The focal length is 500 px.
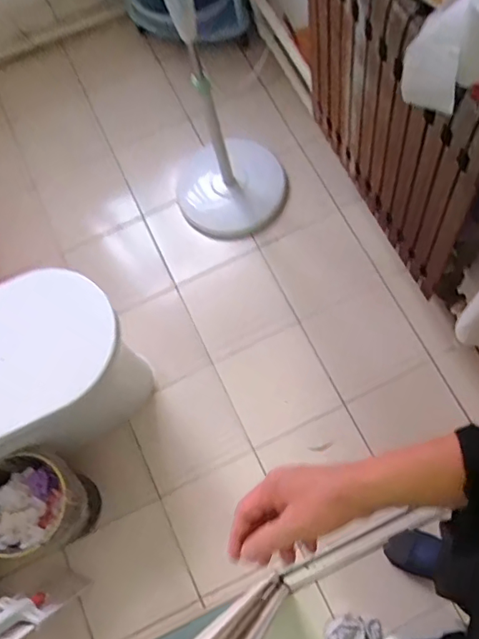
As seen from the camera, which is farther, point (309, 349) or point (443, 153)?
point (309, 349)

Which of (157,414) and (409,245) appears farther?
(157,414)

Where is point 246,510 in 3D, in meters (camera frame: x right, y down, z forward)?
(0.006, 0.187, 0.474)

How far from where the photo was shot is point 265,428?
147.5cm

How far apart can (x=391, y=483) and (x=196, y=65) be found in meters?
1.304

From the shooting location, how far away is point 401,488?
1.355 feet

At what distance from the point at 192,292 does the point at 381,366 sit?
0.668m

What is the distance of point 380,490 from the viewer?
417mm

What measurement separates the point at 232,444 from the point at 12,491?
573 millimetres

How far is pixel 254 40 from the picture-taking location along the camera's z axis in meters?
1.978

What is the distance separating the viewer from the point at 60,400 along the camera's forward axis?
3.935 feet

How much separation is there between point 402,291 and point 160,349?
79.9cm

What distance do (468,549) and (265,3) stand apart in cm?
191.8

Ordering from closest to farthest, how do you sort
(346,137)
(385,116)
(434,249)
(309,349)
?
(385,116) < (434,249) < (346,137) < (309,349)

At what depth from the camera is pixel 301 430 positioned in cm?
146.1

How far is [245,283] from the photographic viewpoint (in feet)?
5.513

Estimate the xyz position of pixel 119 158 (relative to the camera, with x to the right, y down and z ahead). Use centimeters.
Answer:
(-46.7, -62.9, 216.6)

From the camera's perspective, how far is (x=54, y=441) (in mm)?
1501

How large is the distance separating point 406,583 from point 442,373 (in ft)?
2.022

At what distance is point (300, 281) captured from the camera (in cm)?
161.9

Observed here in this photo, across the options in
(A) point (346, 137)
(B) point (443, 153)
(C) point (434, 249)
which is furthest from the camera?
(A) point (346, 137)

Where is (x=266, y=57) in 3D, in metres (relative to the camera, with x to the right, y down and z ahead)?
(0.110, -0.962, 1.979)

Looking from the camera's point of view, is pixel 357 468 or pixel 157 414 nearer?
pixel 357 468
